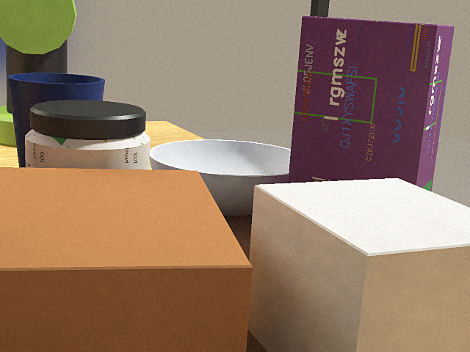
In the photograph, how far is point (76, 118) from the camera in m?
0.41

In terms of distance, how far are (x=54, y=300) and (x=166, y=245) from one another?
0.174 ft

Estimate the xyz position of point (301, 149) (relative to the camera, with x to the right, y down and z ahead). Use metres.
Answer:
(0.049, -0.020, 0.492)

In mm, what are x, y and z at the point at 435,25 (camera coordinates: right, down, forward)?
(130, -98, 433)

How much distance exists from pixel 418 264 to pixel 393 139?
0.20 m

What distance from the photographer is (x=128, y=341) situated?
0.884 feet

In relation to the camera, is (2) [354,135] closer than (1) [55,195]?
No

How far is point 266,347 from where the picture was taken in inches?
13.70

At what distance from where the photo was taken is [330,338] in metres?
0.29

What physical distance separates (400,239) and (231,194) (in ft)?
0.86

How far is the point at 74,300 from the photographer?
0.856 feet

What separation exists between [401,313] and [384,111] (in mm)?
213

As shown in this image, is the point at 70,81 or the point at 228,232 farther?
the point at 70,81

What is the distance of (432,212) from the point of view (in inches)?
12.72

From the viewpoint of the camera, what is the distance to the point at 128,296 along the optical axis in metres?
0.27

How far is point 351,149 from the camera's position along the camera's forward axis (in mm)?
475
